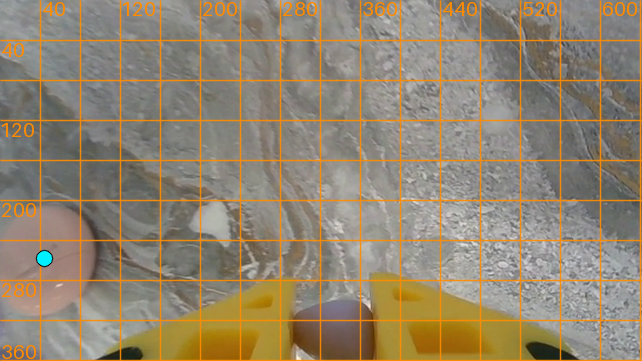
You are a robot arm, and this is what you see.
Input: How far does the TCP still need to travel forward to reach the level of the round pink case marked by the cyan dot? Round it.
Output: ~8 cm.
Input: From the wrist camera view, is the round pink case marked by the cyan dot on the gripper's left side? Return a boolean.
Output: True
